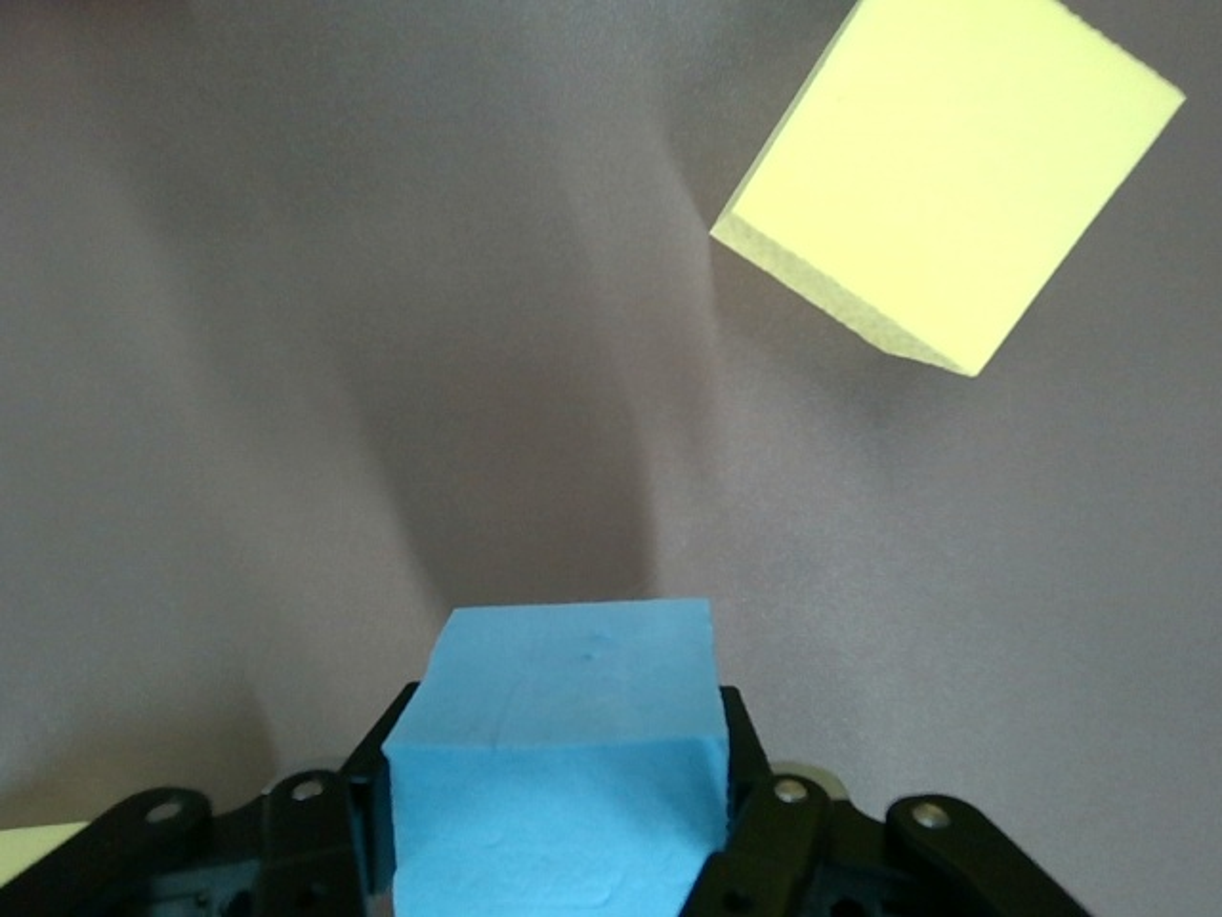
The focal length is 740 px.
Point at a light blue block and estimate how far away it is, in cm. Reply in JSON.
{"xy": [558, 749], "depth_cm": 12.1}
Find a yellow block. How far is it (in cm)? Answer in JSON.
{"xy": [957, 138], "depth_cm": 14.0}
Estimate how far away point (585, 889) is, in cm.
12.4
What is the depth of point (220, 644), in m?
0.240
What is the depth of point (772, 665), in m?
0.233
